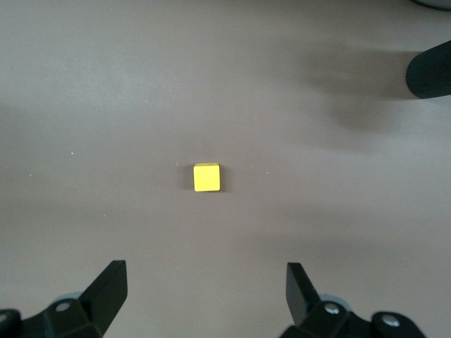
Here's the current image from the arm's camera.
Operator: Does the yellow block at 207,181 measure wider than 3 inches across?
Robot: Nope
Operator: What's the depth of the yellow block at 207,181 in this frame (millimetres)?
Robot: Approximately 532 millimetres.
